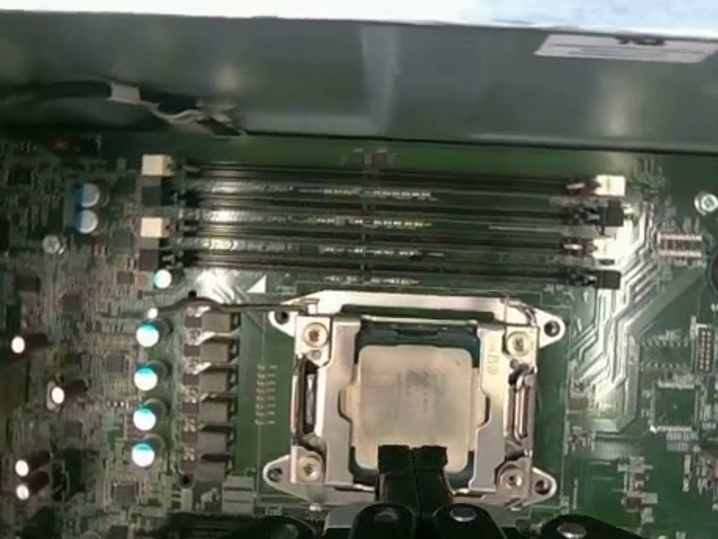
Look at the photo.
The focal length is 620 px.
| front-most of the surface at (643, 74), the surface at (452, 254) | surface at (643, 74) |
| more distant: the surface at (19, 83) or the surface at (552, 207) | surface at (552, 207) |
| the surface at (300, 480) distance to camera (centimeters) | 22.0 |
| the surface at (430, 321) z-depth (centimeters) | 21.4 |
